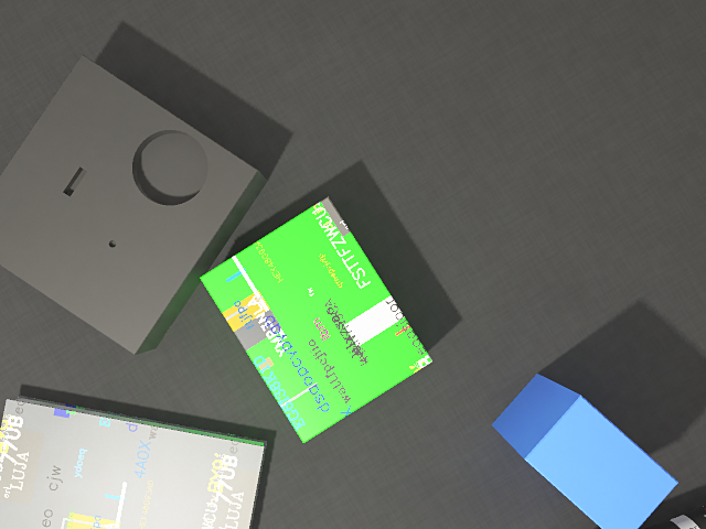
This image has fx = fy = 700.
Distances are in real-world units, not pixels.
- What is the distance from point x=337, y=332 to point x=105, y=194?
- Around 17 cm
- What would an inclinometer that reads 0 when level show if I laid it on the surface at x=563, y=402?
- Around 90°
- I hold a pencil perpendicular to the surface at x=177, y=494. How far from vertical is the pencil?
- Around 0°
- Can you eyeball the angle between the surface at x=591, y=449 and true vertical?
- Around 90°
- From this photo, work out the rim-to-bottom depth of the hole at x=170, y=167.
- Around 1 cm
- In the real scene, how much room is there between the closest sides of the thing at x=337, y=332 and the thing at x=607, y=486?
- Around 7 cm
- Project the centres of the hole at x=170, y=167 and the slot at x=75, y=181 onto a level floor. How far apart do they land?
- Around 6 cm
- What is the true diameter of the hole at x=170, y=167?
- Around 5 cm
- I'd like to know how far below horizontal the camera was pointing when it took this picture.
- Around 88°
